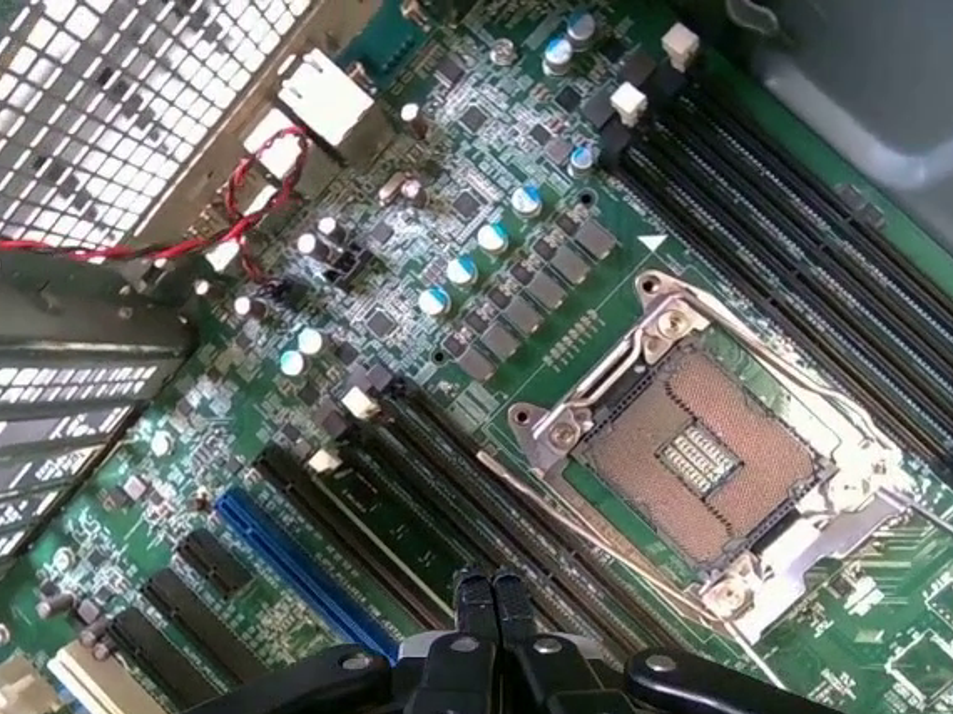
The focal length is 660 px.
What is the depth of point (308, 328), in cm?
21.8
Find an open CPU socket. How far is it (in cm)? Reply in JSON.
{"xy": [701, 442], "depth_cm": 20.0}
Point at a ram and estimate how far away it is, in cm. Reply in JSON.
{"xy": [383, 510], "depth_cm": 21.0}
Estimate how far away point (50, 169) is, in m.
0.146
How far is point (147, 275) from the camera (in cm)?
19.9
